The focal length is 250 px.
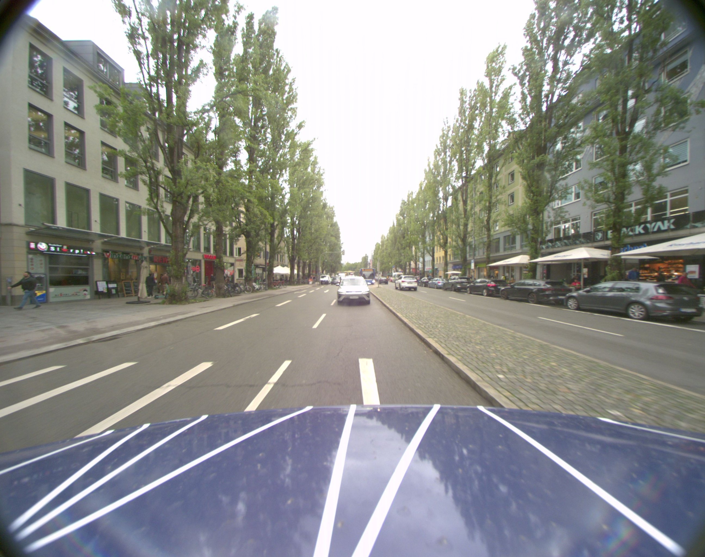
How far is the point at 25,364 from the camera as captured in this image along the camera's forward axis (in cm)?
526

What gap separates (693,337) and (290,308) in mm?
14422

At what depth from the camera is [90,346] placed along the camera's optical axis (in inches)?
258

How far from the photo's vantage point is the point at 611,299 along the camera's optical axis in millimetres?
9969

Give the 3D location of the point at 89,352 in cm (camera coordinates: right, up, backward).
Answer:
(-641, -173, -600)

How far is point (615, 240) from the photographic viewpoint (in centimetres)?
1481

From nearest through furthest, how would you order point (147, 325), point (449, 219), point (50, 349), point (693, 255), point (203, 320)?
point (50, 349)
point (147, 325)
point (203, 320)
point (693, 255)
point (449, 219)

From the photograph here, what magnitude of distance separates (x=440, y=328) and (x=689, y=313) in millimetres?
8813

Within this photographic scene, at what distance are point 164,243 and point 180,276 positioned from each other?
1075cm

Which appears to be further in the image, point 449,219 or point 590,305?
point 449,219

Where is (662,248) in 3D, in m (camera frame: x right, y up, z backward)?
(15.36, 1.63, -12.33)

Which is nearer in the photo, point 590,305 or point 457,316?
point 457,316

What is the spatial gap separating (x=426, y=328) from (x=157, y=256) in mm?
24375

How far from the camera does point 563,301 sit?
13279 millimetres

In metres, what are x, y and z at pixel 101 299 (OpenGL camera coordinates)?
(-17.22, -1.22, -16.85)

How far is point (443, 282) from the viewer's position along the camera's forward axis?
100ft

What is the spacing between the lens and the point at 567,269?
27554 millimetres

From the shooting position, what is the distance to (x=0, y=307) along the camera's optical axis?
12787 millimetres

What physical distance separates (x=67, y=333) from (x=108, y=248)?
44.4 ft

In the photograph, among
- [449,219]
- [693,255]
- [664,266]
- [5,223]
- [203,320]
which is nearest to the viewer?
[203,320]

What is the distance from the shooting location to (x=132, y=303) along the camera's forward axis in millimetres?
14420

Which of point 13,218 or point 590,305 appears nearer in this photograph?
point 590,305

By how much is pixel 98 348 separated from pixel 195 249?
24.0 meters
